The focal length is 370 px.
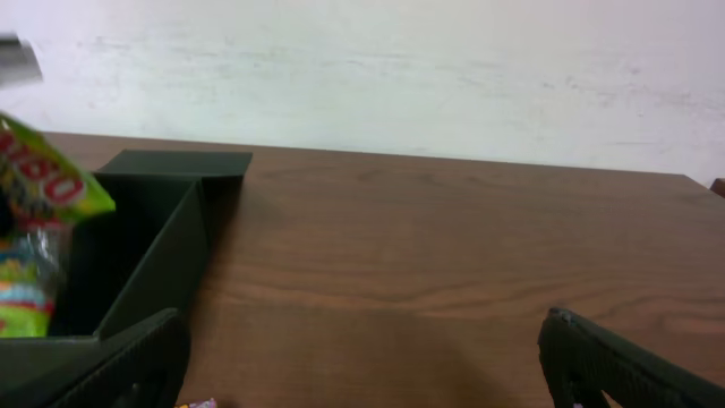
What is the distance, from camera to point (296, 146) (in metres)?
0.622

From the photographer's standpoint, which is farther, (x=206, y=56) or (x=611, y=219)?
(x=206, y=56)

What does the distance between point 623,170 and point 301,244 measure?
0.567 metres

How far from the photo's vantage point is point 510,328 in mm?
313

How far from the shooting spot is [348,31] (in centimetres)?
53.1

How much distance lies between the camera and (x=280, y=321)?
305mm

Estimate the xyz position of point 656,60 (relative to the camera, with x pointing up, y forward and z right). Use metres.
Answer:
(0.208, 0.534, 0.436)

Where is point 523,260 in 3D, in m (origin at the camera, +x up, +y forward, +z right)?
(-0.062, 0.394, 0.177)

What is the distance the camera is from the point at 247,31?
1.762 ft

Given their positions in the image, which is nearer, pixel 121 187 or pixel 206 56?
pixel 121 187

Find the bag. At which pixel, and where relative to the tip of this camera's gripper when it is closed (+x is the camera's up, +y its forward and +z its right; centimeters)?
(33, 215), offset (2.5, 15.9, -22.7)

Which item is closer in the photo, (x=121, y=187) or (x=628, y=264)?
(x=121, y=187)

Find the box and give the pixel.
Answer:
(159, 261)

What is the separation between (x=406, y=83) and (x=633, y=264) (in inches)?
14.89

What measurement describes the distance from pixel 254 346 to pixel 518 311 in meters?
0.230

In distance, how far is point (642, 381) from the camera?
0.204ft

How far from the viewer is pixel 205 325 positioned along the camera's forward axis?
0.971 ft

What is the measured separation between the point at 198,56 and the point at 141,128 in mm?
170

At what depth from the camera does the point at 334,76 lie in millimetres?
564
